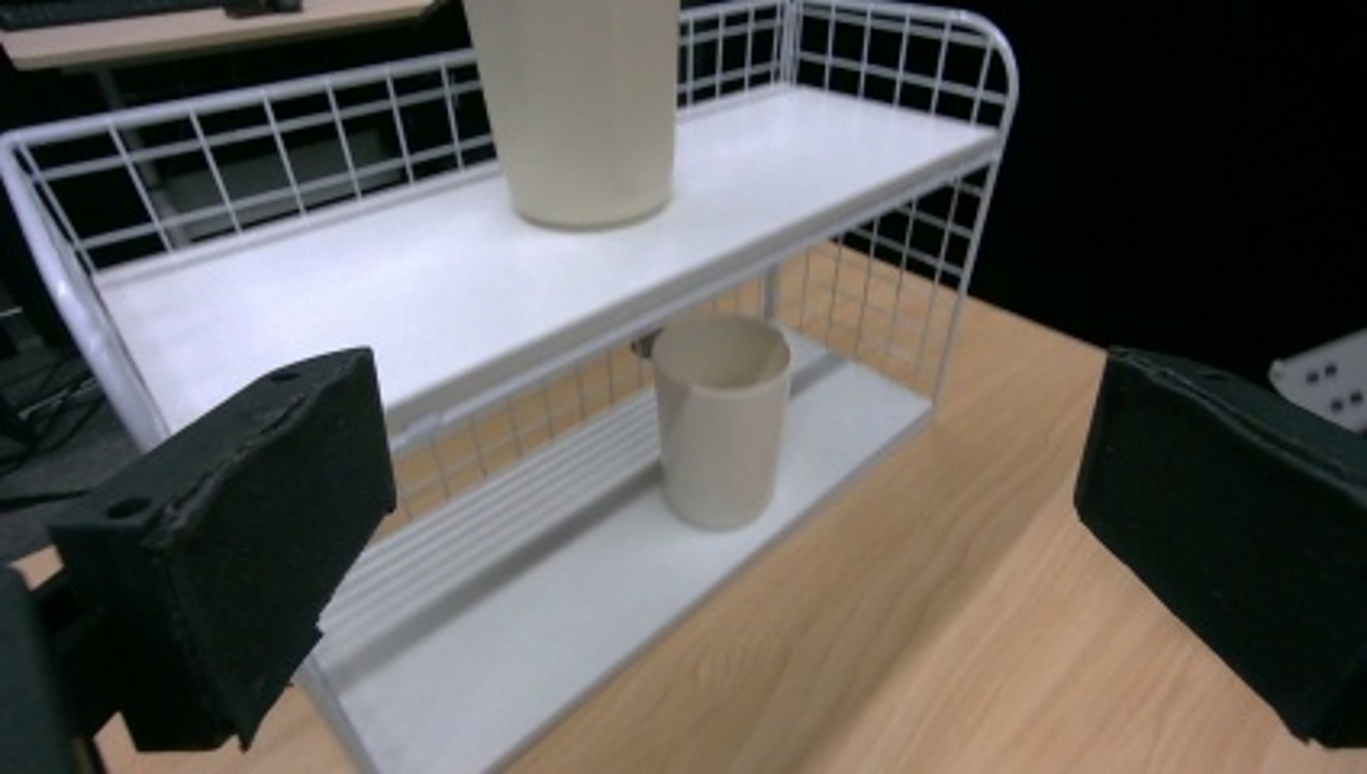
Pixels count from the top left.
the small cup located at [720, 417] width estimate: 6.4 centimeters
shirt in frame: nope
